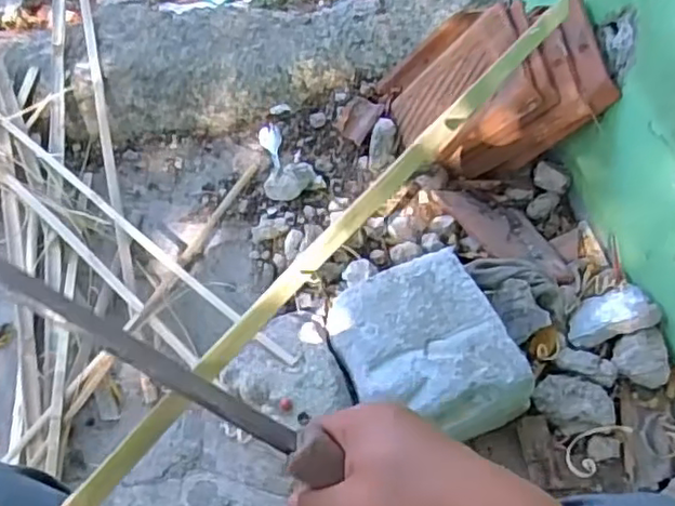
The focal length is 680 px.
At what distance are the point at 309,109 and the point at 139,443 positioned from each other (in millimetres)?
851

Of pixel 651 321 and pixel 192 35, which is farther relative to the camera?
pixel 192 35

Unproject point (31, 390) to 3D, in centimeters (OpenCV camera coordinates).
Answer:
(-37.6, 17.0, 83.5)

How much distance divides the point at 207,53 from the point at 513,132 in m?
0.53

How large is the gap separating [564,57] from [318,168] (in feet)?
1.31

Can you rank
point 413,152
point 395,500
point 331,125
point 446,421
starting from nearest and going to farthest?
1. point 395,500
2. point 413,152
3. point 446,421
4. point 331,125

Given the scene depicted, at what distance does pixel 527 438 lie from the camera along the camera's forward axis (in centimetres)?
81.6

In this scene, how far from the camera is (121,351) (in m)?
0.37

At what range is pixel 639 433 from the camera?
80.9 centimetres

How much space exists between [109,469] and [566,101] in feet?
2.54

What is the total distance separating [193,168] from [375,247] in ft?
1.10

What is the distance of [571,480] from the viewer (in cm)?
77.7

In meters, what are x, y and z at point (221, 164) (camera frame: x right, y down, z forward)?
(-0.189, -0.144, 1.104)

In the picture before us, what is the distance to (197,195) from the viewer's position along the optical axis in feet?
3.50

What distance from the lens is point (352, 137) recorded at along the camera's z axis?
43.53 inches

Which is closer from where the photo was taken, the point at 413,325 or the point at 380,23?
the point at 413,325

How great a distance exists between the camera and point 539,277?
913 mm

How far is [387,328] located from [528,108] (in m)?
0.37

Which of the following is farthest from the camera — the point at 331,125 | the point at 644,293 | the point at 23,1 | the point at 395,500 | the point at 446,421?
the point at 23,1

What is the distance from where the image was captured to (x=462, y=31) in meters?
1.04

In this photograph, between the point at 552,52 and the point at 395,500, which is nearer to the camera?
the point at 395,500

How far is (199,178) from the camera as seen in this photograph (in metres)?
1.09

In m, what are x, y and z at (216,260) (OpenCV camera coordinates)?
(-0.178, 0.010, 1.002)
